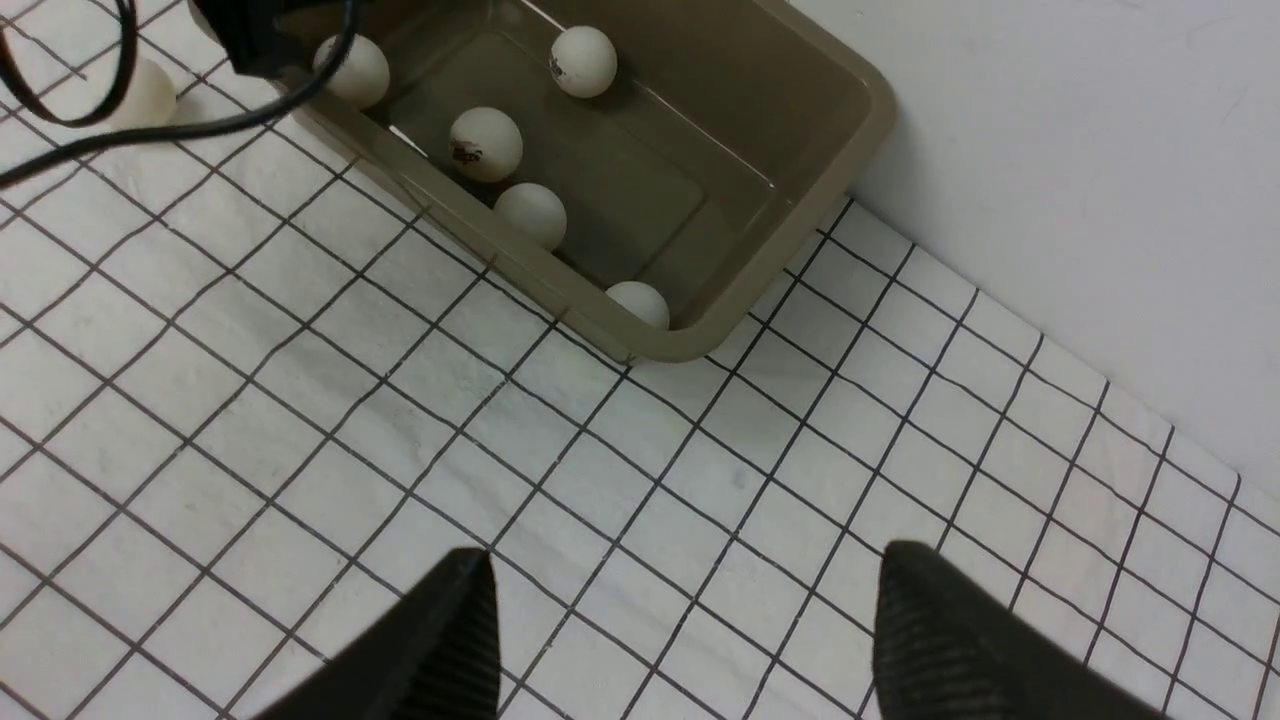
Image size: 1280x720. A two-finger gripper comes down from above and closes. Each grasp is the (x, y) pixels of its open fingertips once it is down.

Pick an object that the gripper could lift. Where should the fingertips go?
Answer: [[431, 149], [540, 166]]

